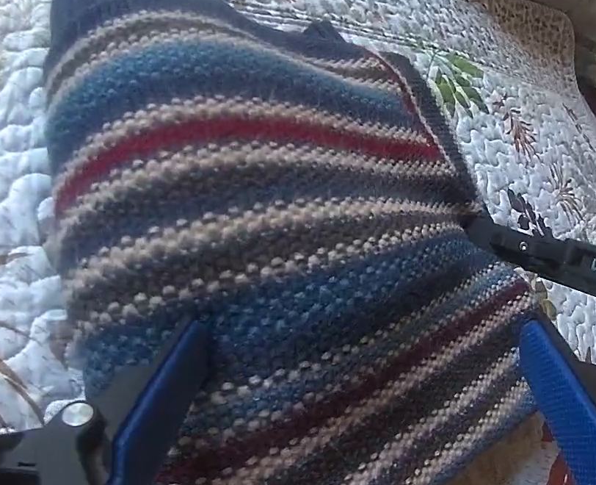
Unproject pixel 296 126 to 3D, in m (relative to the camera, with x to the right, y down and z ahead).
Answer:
(-0.001, -0.046, 0.178)

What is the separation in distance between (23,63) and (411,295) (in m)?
0.227

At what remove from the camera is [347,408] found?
0.152 metres

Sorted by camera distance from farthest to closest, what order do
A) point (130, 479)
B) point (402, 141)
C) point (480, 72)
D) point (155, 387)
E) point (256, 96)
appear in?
1. point (480, 72)
2. point (402, 141)
3. point (256, 96)
4. point (155, 387)
5. point (130, 479)

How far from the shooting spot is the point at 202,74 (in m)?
0.157

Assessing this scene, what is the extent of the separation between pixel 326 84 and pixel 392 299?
0.108 m

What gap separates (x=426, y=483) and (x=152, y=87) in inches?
7.15

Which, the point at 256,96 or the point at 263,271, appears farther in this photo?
the point at 256,96

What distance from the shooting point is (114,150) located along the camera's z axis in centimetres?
13.9

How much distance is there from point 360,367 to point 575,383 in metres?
0.086

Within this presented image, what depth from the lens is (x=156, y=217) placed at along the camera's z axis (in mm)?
134

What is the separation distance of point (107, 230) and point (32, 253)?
0.223 ft

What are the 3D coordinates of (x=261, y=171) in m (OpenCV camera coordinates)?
(-0.013, -0.024, 0.155)

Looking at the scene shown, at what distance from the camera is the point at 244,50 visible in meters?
0.178

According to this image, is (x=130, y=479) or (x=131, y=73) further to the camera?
(x=131, y=73)

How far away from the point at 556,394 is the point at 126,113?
15.3cm

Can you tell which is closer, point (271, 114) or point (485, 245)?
point (271, 114)

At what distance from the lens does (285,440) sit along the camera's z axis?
0.136 metres

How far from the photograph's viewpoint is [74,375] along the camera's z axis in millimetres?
162

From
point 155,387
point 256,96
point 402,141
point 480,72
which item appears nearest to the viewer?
point 155,387

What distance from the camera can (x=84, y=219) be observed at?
0.442 ft

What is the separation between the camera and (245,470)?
5.01 inches

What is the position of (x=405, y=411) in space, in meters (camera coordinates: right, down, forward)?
(0.040, 0.068, 0.166)
